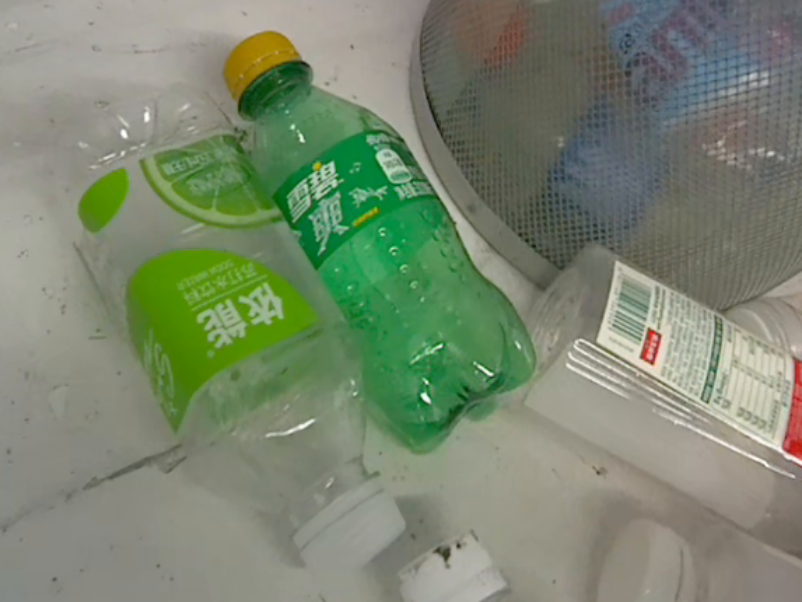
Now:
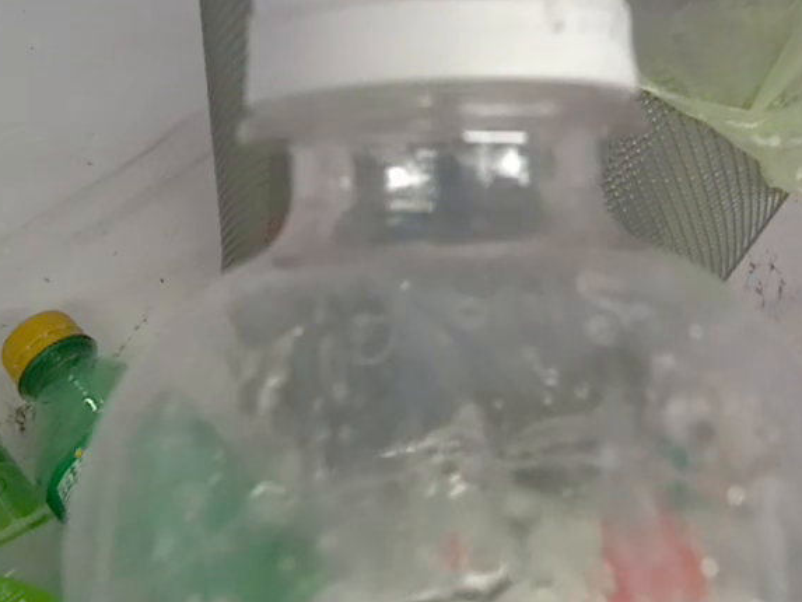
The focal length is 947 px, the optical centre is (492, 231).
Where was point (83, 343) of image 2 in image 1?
[302, 71]
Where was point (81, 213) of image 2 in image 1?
out of view
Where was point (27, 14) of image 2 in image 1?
out of view
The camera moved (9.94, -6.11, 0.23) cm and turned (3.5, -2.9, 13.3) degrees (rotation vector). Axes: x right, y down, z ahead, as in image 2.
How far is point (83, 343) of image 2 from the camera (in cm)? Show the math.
In image 1: (302, 71)
Lens distortion: small, but non-square pixels can throw off triangulation
Depth ≈ 37.7 cm
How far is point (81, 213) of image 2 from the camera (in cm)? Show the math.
In image 1: out of view, so can't triangulate
Depth ≈ 46.2 cm
